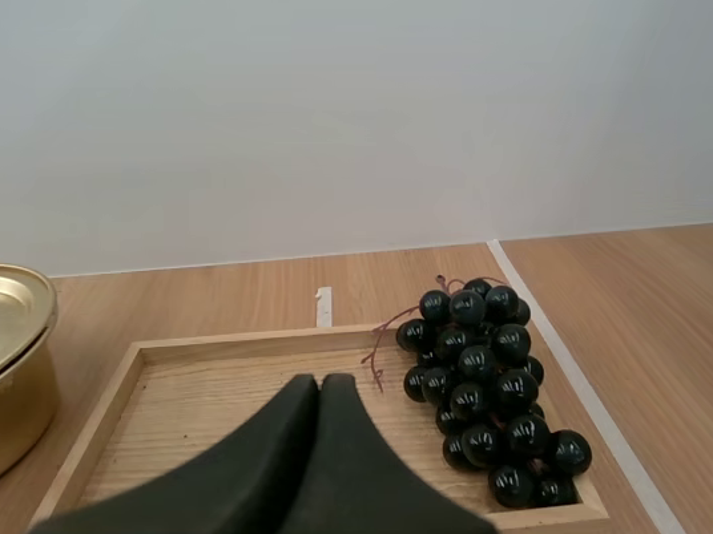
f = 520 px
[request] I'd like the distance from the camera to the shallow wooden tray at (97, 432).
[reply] 29.3 cm.
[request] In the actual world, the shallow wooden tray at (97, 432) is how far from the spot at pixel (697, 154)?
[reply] It's about 53.6 cm.
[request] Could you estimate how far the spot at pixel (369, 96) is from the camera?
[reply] I'd estimate 42.9 cm.
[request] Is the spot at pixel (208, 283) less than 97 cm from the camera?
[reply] Yes.
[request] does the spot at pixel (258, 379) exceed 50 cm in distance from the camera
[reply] No.
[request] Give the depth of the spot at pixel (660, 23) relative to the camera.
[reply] Depth: 40.9 cm.
